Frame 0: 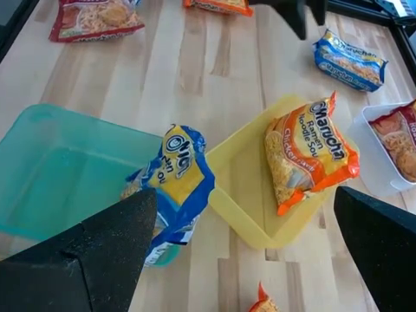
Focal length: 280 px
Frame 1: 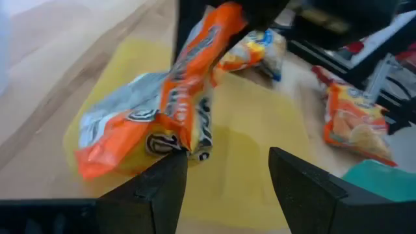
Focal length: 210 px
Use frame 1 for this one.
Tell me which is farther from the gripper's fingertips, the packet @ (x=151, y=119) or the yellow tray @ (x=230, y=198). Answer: yellow tray
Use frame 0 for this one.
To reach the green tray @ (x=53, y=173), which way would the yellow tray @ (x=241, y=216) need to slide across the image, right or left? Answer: left
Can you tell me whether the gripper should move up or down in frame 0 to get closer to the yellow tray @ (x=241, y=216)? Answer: down
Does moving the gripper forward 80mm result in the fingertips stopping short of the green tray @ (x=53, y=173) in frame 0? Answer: Yep.
